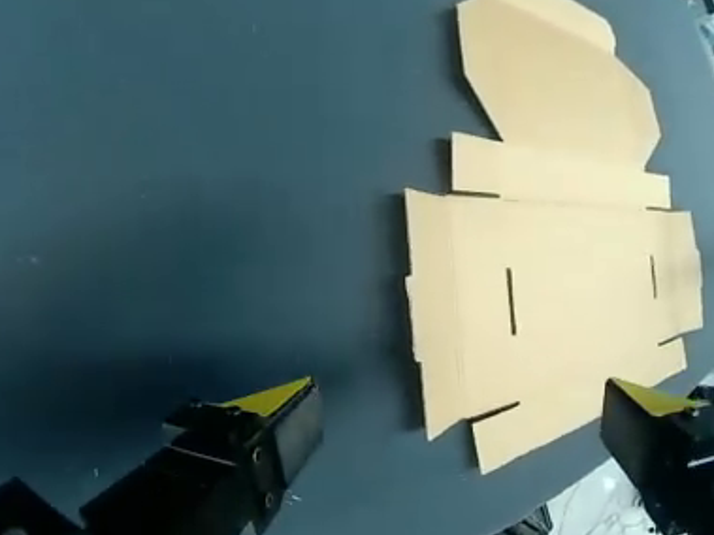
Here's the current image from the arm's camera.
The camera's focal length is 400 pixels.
What is the distance between the camera and the surface at column 332, row 407? Report lengths in millimeters. A rough figure will do. Return JSON.
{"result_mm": 201}
Checking: how far is the surface at column 596, row 419 from the surface at column 432, row 302? Report lengths in millimeters. A rough figure will do. Return JSON.
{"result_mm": 190}
From this vantage point, how far off is the surface at column 166, row 308? Report lengths in millimeters. A rough figure will do. Return JSON.
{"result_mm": 178}
The surface at column 432, row 302 closer than the surface at column 596, row 419? Return JSON.
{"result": true}
So how far away from us is the surface at column 204, row 238 in this picture? Report lengths in millimeters. A rough figure will do. Return JSON.
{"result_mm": 186}
